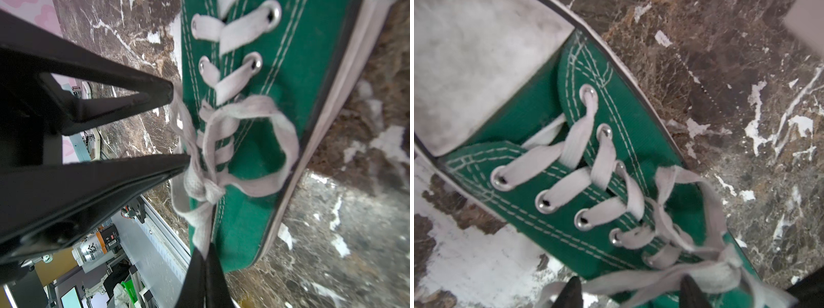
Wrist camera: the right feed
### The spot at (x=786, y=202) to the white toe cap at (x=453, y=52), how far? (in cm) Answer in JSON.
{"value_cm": 22.9}

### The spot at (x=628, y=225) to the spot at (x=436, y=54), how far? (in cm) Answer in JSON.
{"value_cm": 9.1}

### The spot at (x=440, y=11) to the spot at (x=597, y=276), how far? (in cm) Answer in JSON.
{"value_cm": 11.0}

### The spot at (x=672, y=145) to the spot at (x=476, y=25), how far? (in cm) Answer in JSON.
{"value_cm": 9.6}

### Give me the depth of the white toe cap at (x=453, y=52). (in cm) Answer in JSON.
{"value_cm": 8.3}

